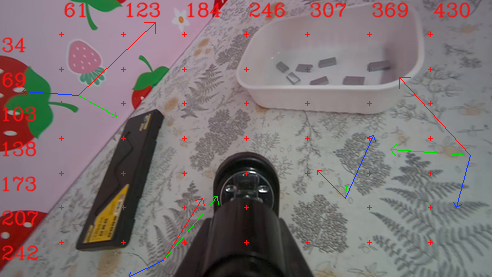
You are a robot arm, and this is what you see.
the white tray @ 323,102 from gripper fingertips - 8.9 inches
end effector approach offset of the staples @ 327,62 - 11.3 inches
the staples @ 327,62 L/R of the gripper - right
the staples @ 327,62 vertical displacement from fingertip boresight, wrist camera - up by 0.2 inches
